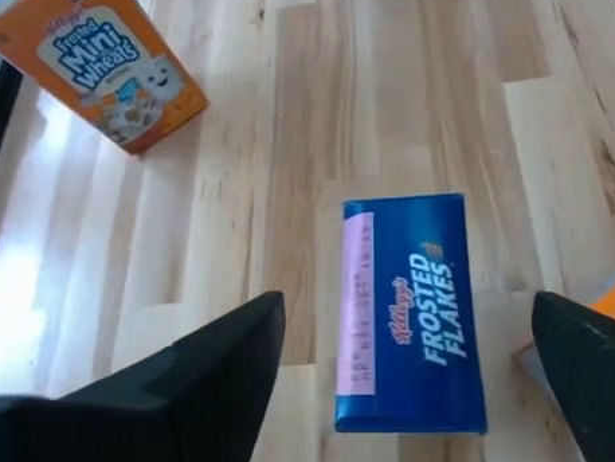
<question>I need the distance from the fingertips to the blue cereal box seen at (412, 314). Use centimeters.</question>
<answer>1.5 cm</answer>
